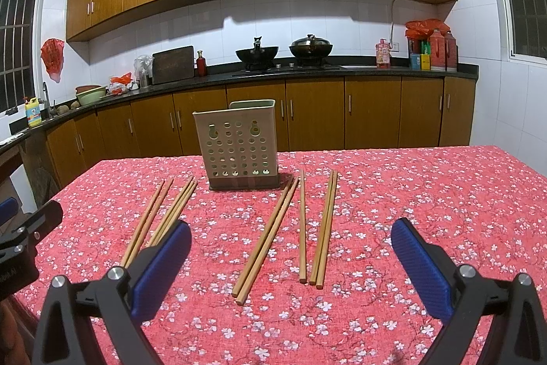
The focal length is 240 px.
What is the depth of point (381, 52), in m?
1.855
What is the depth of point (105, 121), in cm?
146.1
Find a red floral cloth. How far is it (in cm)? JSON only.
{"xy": [344, 344], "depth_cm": 15.6}
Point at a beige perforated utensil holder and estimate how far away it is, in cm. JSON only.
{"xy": [238, 137], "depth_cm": 38.2}
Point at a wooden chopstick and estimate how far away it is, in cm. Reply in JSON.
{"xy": [266, 246], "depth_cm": 27.6}
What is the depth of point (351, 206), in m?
0.355
